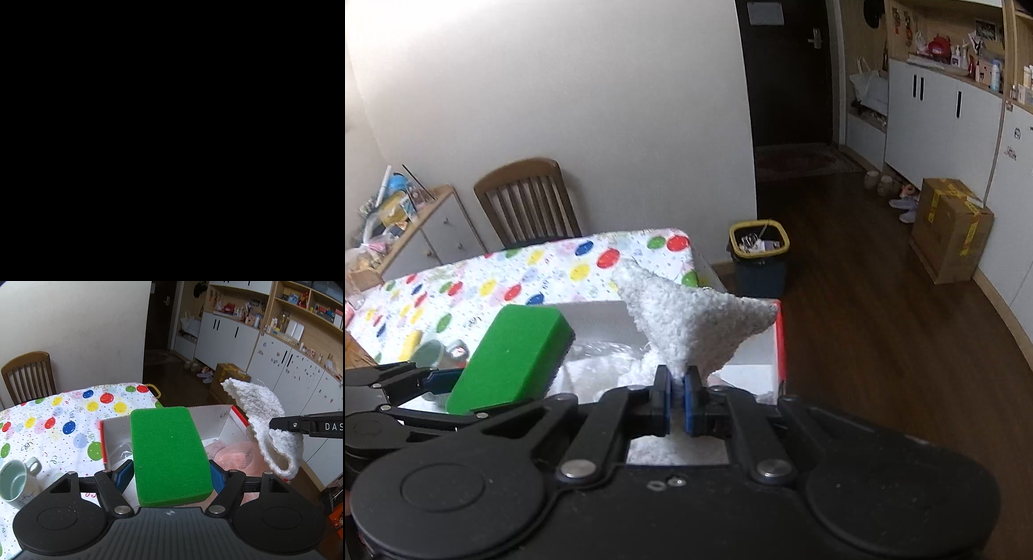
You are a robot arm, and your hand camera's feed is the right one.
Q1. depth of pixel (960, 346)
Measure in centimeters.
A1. 102.0 centimeters.

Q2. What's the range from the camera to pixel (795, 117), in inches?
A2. 96.5 inches.

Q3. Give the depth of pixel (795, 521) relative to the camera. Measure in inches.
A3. 1.7 inches.

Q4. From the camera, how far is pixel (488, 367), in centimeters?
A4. 19.4 centimeters.

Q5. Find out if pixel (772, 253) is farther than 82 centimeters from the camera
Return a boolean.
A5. True

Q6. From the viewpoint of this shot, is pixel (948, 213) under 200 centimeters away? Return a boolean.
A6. True

